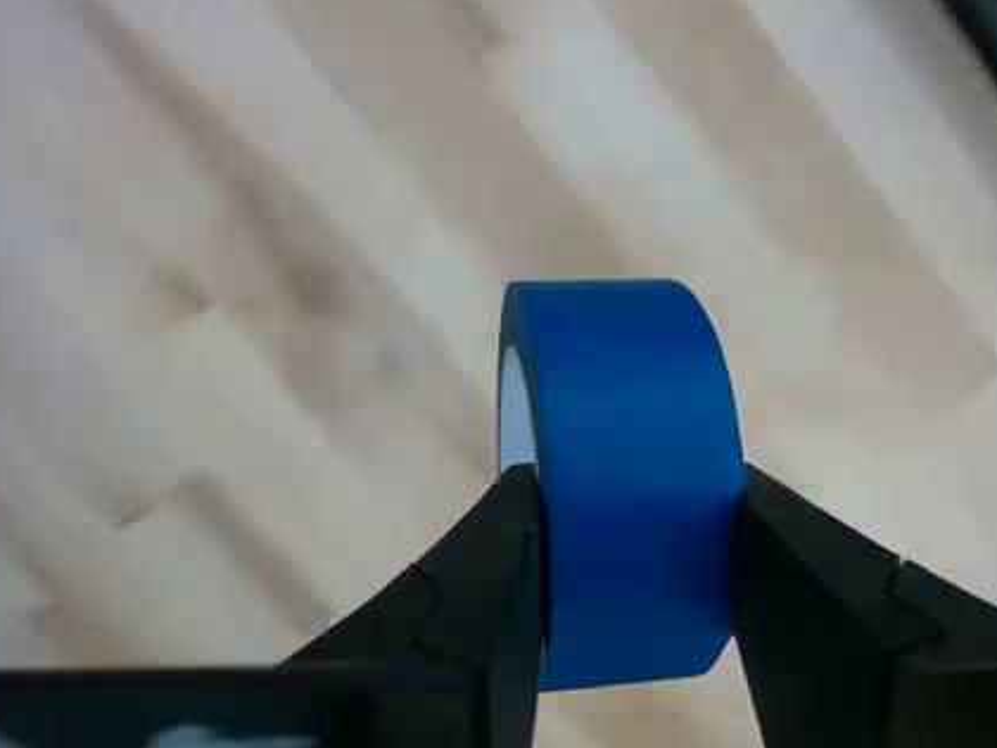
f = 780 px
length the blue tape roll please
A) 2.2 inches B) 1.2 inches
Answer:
A
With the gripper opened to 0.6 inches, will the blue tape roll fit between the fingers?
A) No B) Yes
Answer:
A
